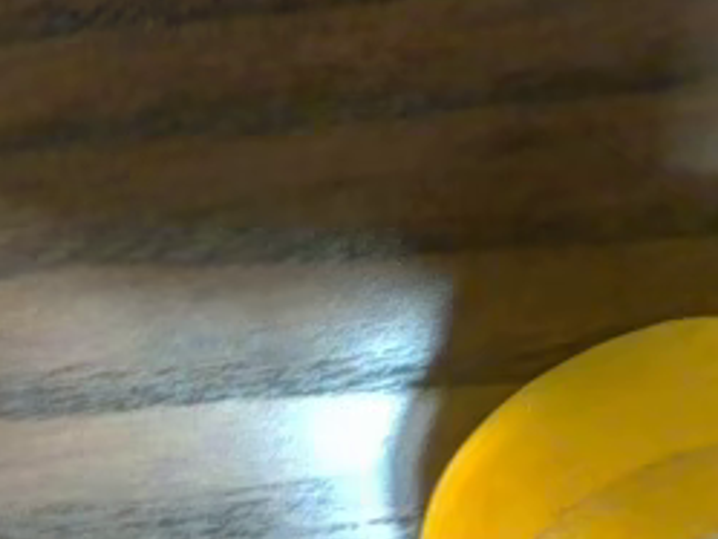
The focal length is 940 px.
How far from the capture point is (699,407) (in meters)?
0.083

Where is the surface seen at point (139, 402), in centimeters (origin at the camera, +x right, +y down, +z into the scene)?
(-2.3, 1.4, 9.5)

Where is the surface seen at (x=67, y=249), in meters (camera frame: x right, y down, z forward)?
(-0.028, -0.002, 0.087)

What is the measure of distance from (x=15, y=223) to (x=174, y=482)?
0.110 feet

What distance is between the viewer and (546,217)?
89 millimetres

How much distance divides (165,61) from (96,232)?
1.8cm

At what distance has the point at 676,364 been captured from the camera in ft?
0.292

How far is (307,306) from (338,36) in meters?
0.026

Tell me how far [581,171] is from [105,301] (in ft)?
0.151

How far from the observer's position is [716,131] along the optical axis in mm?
87

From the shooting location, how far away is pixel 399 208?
0.087 metres

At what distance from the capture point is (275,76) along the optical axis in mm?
81

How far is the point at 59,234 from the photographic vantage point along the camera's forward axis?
8.6cm

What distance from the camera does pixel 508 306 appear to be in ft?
0.305

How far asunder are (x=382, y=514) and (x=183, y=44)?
5.5 centimetres

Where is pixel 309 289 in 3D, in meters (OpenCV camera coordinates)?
(-0.005, 0.002, 0.091)

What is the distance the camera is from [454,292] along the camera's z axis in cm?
9.2
